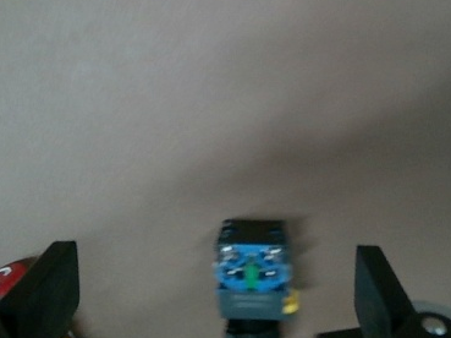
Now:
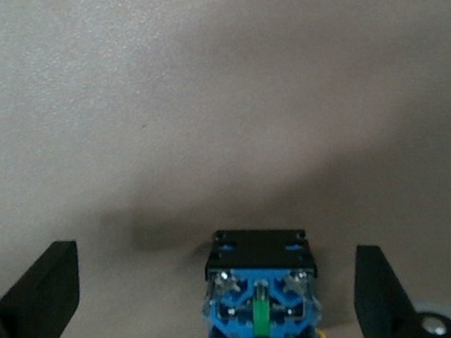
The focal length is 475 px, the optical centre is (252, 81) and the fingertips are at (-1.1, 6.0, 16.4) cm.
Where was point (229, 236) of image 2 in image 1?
[232, 224]
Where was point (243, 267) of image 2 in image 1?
[240, 243]
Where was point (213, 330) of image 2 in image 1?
[219, 283]
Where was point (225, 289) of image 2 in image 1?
[227, 257]
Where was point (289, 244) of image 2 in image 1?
[272, 230]
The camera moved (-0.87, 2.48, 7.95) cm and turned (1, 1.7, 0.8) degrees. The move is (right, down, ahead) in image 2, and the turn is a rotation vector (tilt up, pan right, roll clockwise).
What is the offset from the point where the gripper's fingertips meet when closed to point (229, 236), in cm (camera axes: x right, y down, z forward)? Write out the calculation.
Match in image 1: (232, 224)
Lens distortion: small
Corrected for the turn = (232, 224) rotated by (-1, -1.7, -0.8) degrees = (220, 234)
Parallax in x = 220 − 229 = -9 px, too small to triangulate
Depth by eye ≈ 16.5 cm
Right of the camera = (x − centre x) × depth / focal length = (229 − 252) × 16.5 / 475 = -0.8 cm
Down from the camera = (y − centre y) × depth / focal length = (236 − 81) × 16.5 / 475 = 5.4 cm
From the fingertips = (right, down, depth) − fingertips = (-0.8, 5.4, 16.5) − (-1.1, 6.0, 16.4) = (0.3, -0.6, 0.1) cm
Would the fingertips close on that exact spot? yes
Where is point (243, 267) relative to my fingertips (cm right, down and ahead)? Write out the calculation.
Match in image 1: (240, 243)
Lens distortion: small
Corrected for the turn = (240, 243) rotated by (-1, -1.7, -0.8) degrees = (228, 253)
Parallax in x = 228 − 243 = -15 px
Pixels from centre = 228 − 252 = -24 px
Depth = (focal length × move right − pixels from centre × move ahead) / parallax = (475 × (-0.87) − (-24) × 7.95) / (-15) = (-413.25 − (-190.8)) / (-15) = -222.45 / (-15) = 14.8 cm
Right of the camera = (x − centre x) × depth / focal length = (243 − 252) × 14.8 / 475 = -0.3 cm
Down from the camera = (y − centre y) × depth / focal length = (267 − 81) × 14.8 / 475 = 5.8 cm
From the fingertips = (right, down, depth) − fingertips = (-0.3, 5.8, 14.8) − (-1.1, 6.0, 16.4) = (0.8, -0.2, -1.6) cm
Would the fingertips close on that exact spot? yes
